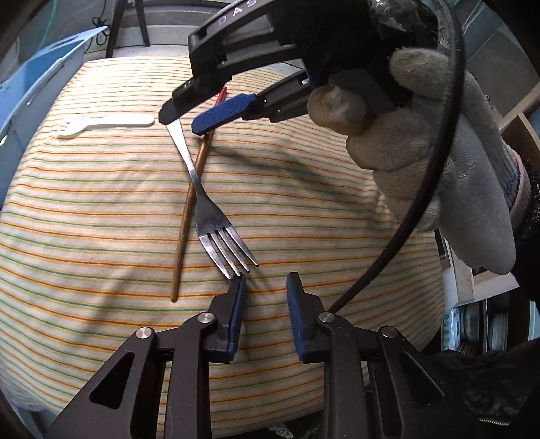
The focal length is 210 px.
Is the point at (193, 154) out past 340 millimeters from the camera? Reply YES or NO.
NO
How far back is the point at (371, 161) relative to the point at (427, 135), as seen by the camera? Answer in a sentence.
Depth difference is 29 millimeters.
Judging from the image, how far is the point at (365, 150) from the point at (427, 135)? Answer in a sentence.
The distance is about 34 millimeters.
